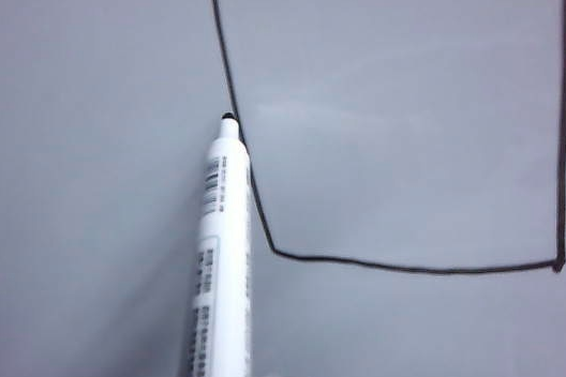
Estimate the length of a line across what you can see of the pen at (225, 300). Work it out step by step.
Actual size: about 1.3 cm
Opposite edges: (194, 297), (250, 303)
Size in pixels = sqrt((250 - 194)^2 + (303 - 297)^2) = 56 px
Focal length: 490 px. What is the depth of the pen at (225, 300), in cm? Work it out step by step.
Distance = focal length * actual size / size in pixels = 490 * 1.3 / 56 = 11.4 cm
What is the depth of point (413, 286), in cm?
17.5
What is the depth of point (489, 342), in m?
0.18
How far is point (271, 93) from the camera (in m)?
0.16
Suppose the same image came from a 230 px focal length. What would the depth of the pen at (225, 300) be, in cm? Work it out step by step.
Distance = focal length * actual size / size in pixels = 230 * 1.3 / 56 = 5.3 cm
